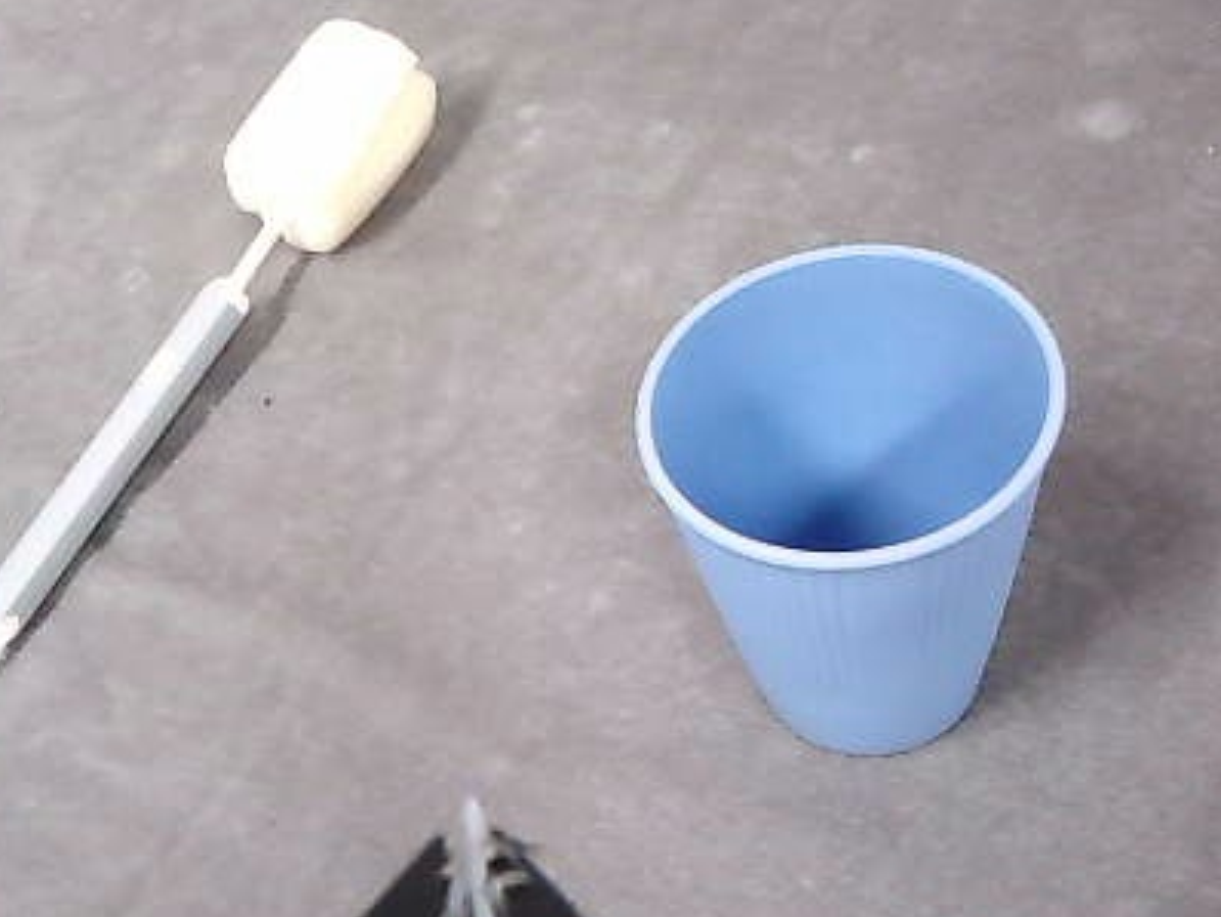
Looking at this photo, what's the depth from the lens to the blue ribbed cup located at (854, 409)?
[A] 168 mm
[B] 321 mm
B

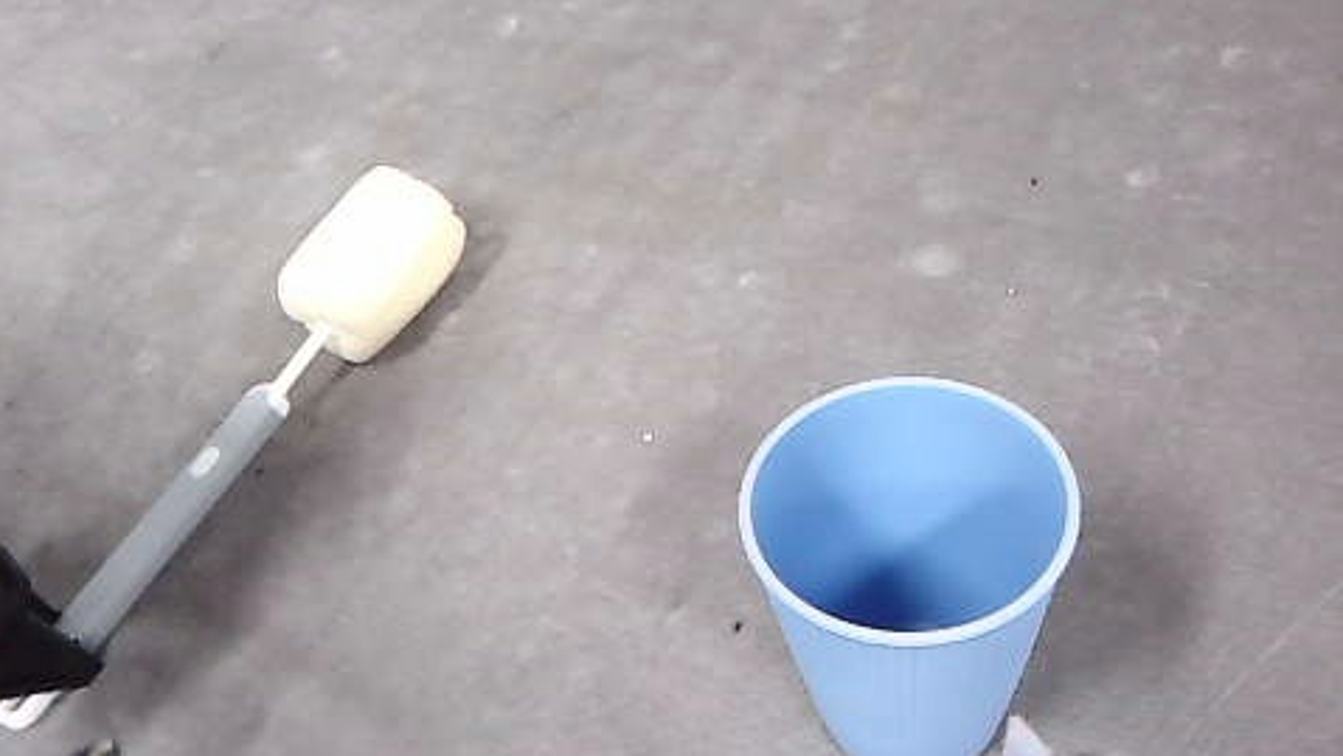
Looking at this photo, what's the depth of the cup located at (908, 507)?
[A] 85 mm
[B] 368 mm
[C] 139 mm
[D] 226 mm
B

